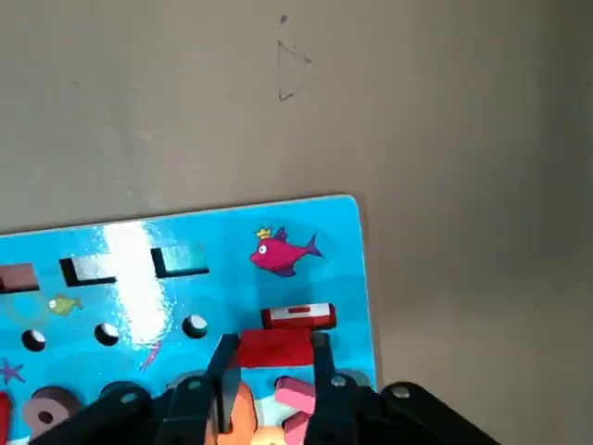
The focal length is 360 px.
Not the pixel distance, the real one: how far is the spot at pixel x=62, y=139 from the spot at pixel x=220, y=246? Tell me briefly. Close to 0.083 m.
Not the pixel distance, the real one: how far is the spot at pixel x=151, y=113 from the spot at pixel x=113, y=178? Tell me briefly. Close to 0.034 m.
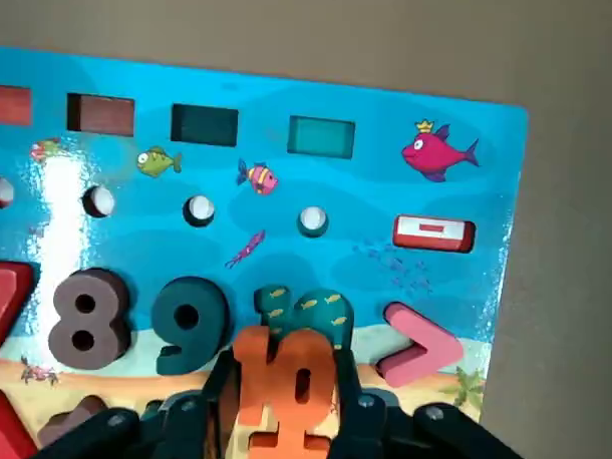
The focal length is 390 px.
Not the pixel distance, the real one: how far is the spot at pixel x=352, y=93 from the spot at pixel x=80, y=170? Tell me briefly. Close to 0.109 m.
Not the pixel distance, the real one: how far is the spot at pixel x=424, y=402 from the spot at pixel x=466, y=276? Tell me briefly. Close to 0.058 m.
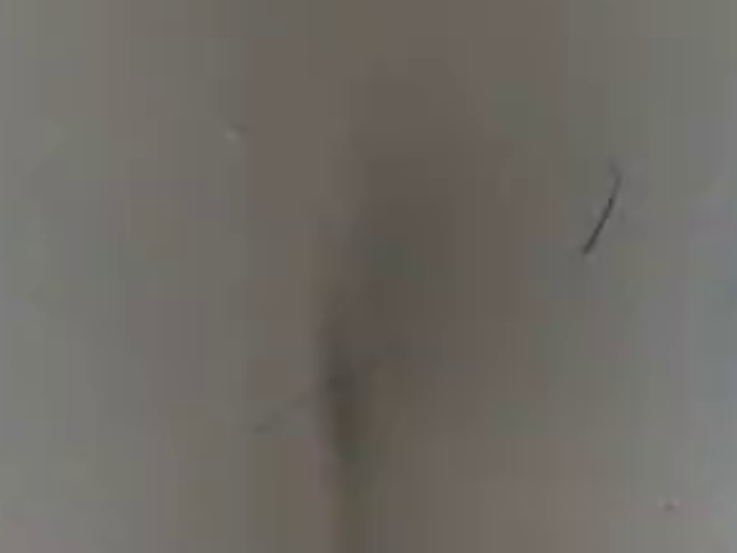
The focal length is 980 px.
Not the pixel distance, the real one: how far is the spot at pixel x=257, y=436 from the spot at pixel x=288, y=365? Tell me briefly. Close to 0.018 m.
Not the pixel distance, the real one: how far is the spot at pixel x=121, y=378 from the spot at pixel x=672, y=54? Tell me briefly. Close to 0.146 m.
